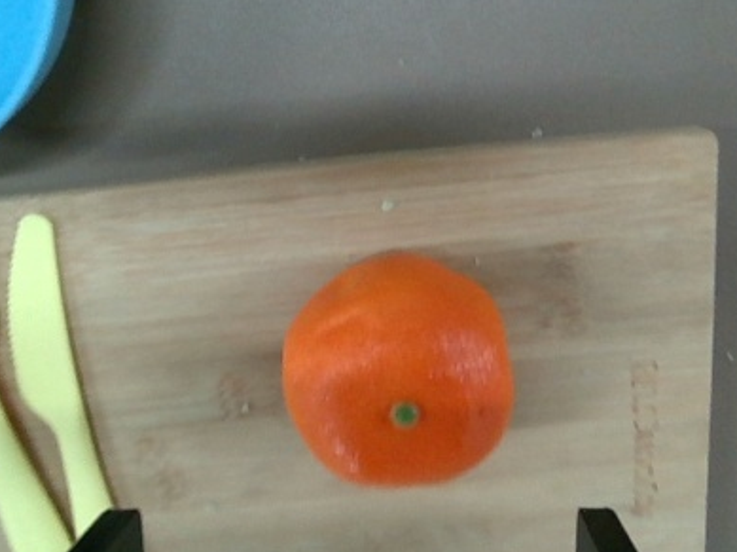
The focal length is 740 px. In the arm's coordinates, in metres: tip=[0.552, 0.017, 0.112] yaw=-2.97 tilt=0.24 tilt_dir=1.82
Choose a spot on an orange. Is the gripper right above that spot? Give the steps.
Orange: at (398, 386)
Where the gripper would land: (368, 410)
Error right in the image ≈ 0.008 m
Error up in the image ≈ 0.008 m
Image right, in the arm's axes = (cos(yaw), sin(yaw)) = (cos(-2.97), sin(-2.97)) = (-0.985, -0.171)
Image up, in the arm's axes = (-sin(yaw), cos(yaw)) = (0.171, -0.985)
Move = error right × image right + error up × image up = 0.008 × (-0.985, -0.171) + 0.008 × (0.171, -0.985) = (-0.007, -0.009) m
Goal = tip + move = (0.552, 0.017) + (-0.007, -0.009) = (0.545, 0.008) m
Distance to move = √((-0.007)² + (-0.009)²) = 0.011 m
Lined up (within 0.02 m)? 0.011 < 0.02, so yes
